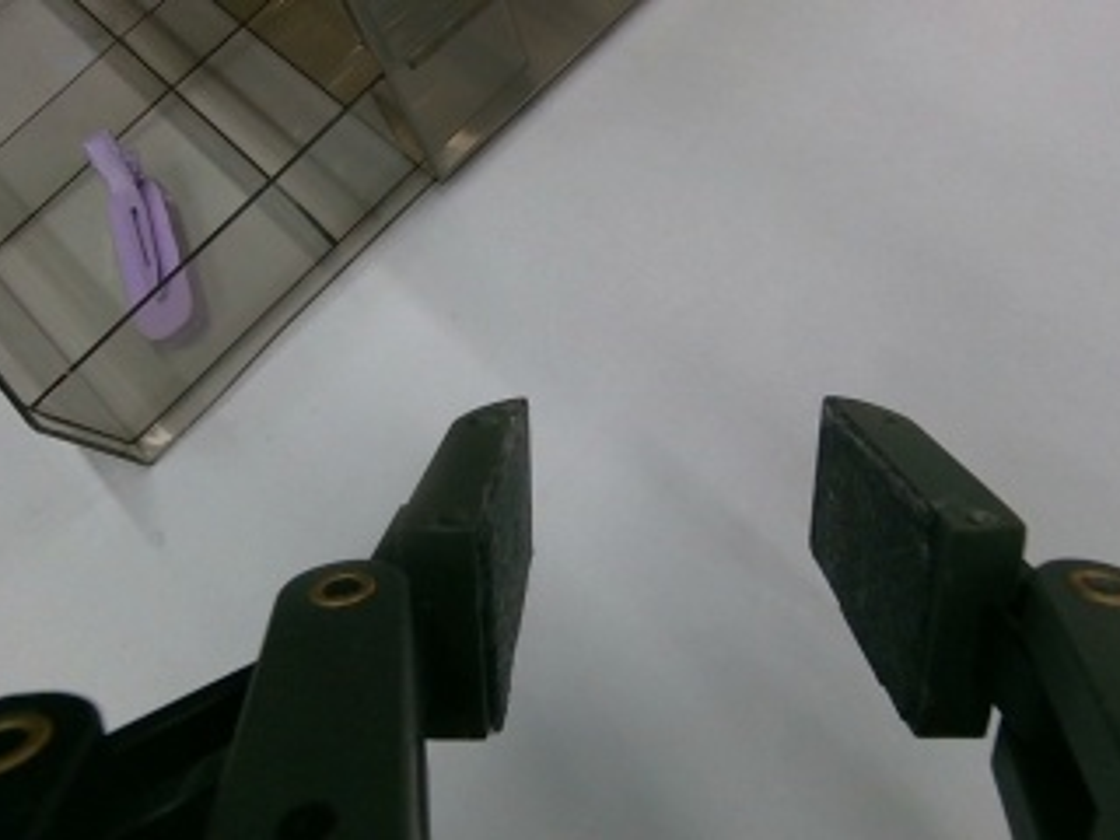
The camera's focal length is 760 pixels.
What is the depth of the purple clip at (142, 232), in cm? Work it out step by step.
Physical span ≈ 1.4 cm
Opposite edges: (113, 240), (171, 225)
Span in pixels = √((171 - 113)² + (240 - 225)²) = 60 px
Depth = focal length · physical span / span in pixels = 760 · 1.4 / 60 = 17.7 cm
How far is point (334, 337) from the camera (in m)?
0.17
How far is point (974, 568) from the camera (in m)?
0.07
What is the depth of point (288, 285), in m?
0.18
